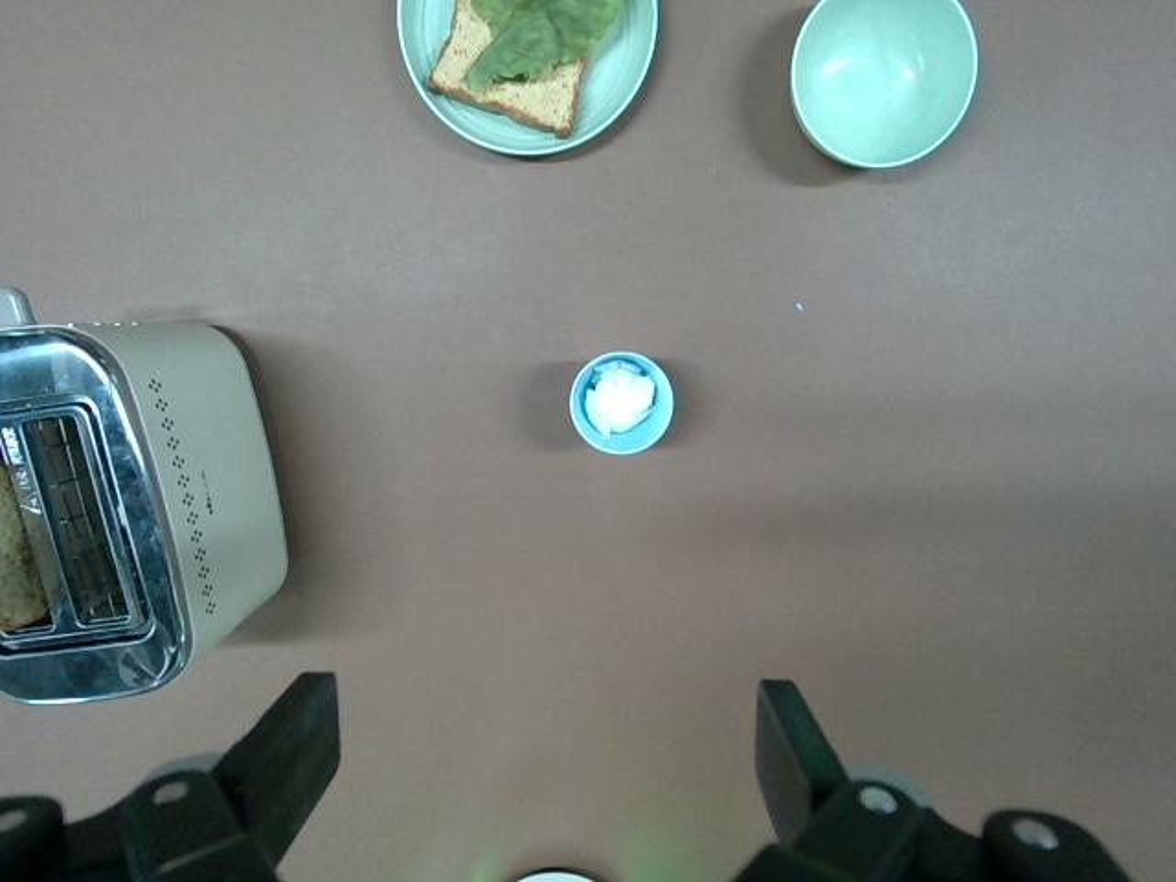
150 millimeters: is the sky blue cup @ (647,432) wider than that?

nope

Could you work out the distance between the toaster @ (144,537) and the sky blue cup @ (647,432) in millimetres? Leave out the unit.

359

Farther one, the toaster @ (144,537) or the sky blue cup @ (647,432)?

sky blue cup

